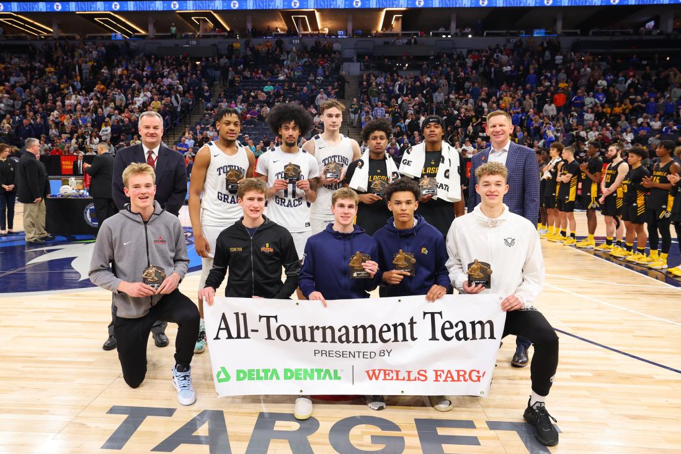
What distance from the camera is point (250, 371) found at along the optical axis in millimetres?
3231

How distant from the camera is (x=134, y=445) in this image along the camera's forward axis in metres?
2.71

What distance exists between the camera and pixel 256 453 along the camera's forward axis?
2685 mm

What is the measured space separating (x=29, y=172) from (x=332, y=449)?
8226 millimetres

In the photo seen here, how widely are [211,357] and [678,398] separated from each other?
3.20 m

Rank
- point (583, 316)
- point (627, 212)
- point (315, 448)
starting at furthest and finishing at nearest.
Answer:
point (627, 212) > point (583, 316) > point (315, 448)

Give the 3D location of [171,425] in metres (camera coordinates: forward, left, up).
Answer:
(2.93, 1.03, -1.21)

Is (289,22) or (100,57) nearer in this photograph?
(100,57)

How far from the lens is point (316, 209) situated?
4.21 metres

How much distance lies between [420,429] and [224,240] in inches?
71.0

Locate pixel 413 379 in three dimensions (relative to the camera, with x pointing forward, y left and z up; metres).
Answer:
(3.21, -0.48, -1.01)

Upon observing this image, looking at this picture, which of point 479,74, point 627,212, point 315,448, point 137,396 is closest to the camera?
point 315,448

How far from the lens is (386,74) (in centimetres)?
2324

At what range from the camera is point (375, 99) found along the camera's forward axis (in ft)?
67.3

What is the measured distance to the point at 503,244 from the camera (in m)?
3.21

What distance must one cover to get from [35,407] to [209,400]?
111cm

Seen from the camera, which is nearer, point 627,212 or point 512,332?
point 512,332

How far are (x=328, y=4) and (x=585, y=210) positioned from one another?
1914 centimetres

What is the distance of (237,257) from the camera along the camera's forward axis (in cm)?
346

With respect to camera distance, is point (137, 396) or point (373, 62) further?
point (373, 62)

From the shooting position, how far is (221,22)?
3185 cm

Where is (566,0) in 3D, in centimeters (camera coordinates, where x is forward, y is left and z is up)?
(2624, -1226, 1234)

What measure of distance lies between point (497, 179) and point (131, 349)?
2752 mm
